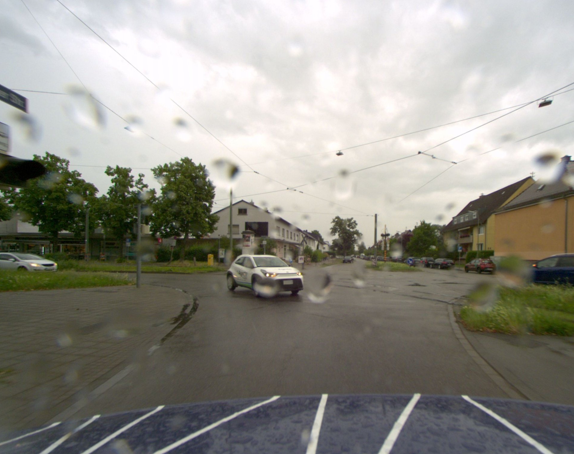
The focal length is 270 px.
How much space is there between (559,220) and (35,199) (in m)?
53.9

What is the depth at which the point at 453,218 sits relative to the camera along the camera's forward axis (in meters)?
51.2

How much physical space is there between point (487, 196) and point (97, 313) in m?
58.5

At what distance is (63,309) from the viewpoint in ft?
28.6

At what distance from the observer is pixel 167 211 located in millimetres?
33160

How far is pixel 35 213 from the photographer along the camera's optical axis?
3590 centimetres

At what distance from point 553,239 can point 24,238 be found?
66.5m

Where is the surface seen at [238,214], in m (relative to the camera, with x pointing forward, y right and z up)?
(43.58, -6.88, 1.59)

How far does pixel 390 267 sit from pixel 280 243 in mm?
21438

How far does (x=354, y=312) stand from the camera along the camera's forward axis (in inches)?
288

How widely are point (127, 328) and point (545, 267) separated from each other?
623 inches

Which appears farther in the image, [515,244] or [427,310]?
[515,244]

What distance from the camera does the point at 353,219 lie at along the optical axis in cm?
7571

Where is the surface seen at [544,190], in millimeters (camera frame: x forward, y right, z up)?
(23272, 24581, 3612)

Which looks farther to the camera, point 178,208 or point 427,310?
point 178,208

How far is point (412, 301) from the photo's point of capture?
8.73 meters

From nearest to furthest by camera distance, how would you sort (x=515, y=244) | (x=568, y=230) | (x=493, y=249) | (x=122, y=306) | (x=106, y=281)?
1. (x=122, y=306)
2. (x=106, y=281)
3. (x=568, y=230)
4. (x=515, y=244)
5. (x=493, y=249)

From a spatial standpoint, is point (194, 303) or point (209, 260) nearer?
point (194, 303)

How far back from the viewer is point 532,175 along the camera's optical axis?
36133 millimetres

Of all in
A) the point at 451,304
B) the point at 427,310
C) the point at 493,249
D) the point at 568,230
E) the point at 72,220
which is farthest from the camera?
the point at 72,220

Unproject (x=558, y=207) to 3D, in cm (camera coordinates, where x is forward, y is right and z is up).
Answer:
(2037, 2310, 179)

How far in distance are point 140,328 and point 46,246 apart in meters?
54.6

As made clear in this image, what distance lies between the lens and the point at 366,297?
31.3 ft
